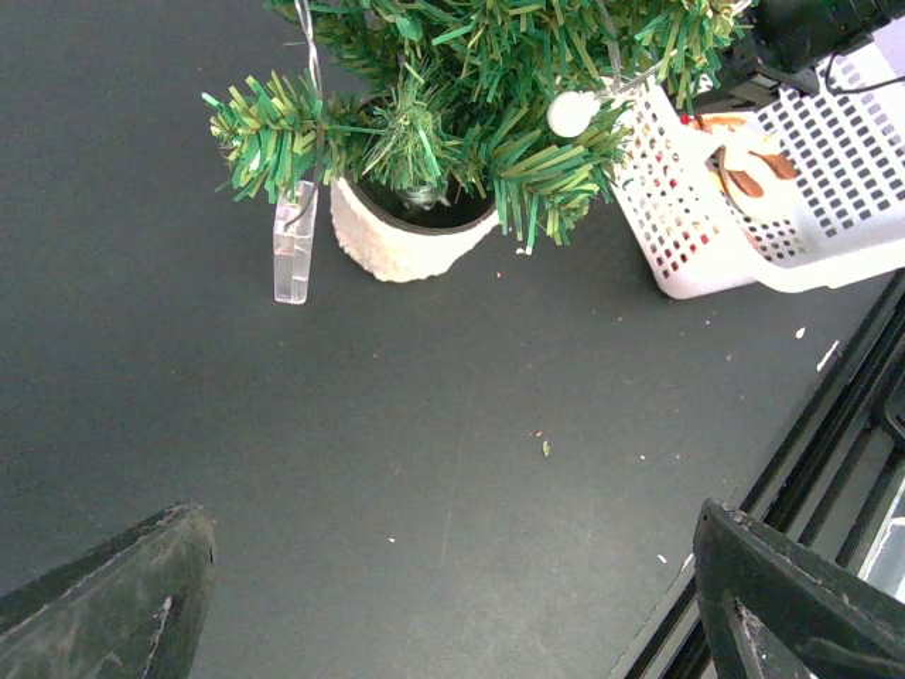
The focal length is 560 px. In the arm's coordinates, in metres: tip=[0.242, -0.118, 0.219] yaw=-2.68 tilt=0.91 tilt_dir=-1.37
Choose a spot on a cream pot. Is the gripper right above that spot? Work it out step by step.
Cream pot: pixel (410, 242)
Where the gripper would land: (327, 572)
Error right in the image ≈ 0.022 m
Error up in the image ≈ 0.163 m
Image right, in the arm's axes = (cos(yaw), sin(yaw)) = (cos(-2.68), sin(-2.68)) = (-0.895, -0.445)
Image up, in the arm's axes = (-sin(yaw), cos(yaw)) = (0.445, -0.895)
Move = error right × image right + error up × image up = 0.022 × (-0.895, -0.445) + 0.163 × (0.445, -0.895) = (0.053, -0.156) m
Goal = tip + move = (0.242, -0.118) + (0.053, -0.156) = (0.295, -0.274) m
Length of the move = √(0.053² + (-0.156)²) = 0.165 m
Lined up (within 0.02 m)? 0.165 ≥ 0.02, so no
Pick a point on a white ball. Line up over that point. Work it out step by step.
White ball: pixel (571, 113)
Where the gripper would land: (327, 572)
Error right in the image ≈ 0.051 m
Error up in the image ≈ 0.145 m
Image right, in the arm's axes = (cos(yaw), sin(yaw)) = (cos(-2.68), sin(-2.68)) = (-0.895, -0.445)
Image up, in the arm's axes = (-sin(yaw), cos(yaw)) = (0.445, -0.895)
Move = error right × image right + error up × image up = 0.051 × (-0.895, -0.445) + 0.145 × (0.445, -0.895) = (0.019, -0.152) m
Goal = tip + move = (0.242, -0.118) + (0.019, -0.152) = (0.261, -0.270) m
Length of the move = √(0.019² + (-0.152)²) = 0.153 m
Lined up already (within 0.02 m)? 0.153 ≥ 0.02, so no
